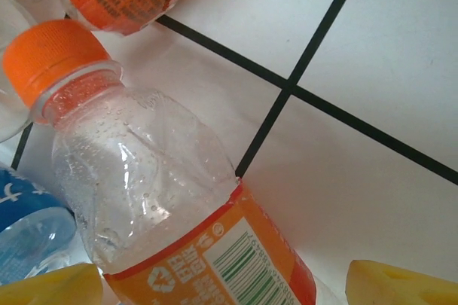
Splitting the image with a vertical line between the orange cap @ (53, 48) and the bottle @ (197, 263), is the bottle @ (197, 263) in the left or right part?

right

If the robot clears objects from right to left in the image, which does it pick first, the orange cap @ (53, 48) or the bottle @ (197, 263)?

the bottle

Suppose the gripper picks items starting from the bottom of the frame and working up. Which of the orange cap @ (53, 48) or the bottle @ (197, 263) does it pick second?

the orange cap

